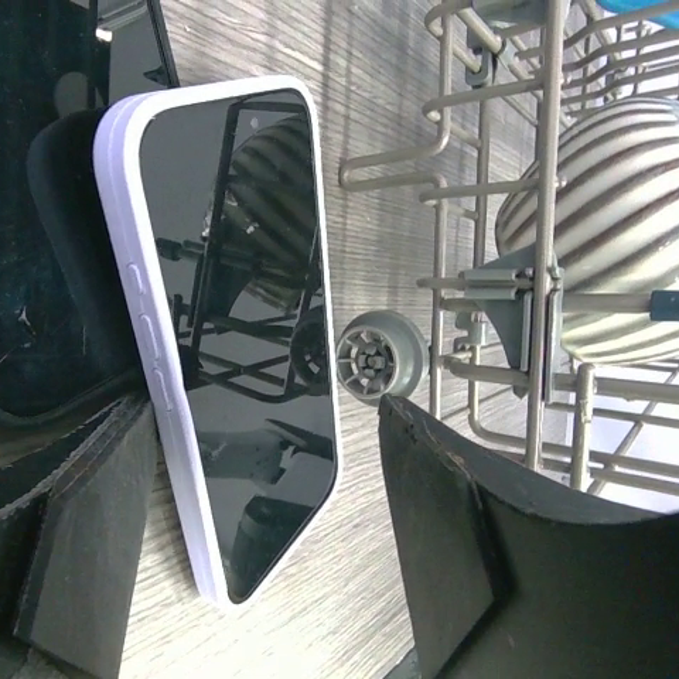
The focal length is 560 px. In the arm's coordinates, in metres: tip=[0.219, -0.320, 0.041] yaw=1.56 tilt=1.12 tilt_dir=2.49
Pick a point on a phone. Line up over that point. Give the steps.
Phone: pixel (211, 177)
Going straight down, the gripper lands at: (241, 406)
Gap right in the image ≈ -0.020 m
Gap up in the image ≈ 0.059 m
Image right, in the arm's axes = (cos(yaw), sin(yaw)) = (cos(1.56), sin(1.56)) = (0.011, 1.000)
Image up, in the arm's axes = (-sin(yaw), cos(yaw)) = (-1.000, 0.011)
Move = gap right · image right + gap up · image up = -0.020 · (0.011, 1.000) + 0.059 · (-1.000, 0.011) = (-0.059, -0.019) m
New position = tip + move = (0.219, -0.320) + (-0.059, -0.019) = (0.160, -0.339) m
Length of the move = √((-0.059)² + (-0.019)²) = 0.062 m
Lined up already (within 0.02 m)? 0.062 ≥ 0.02, so no
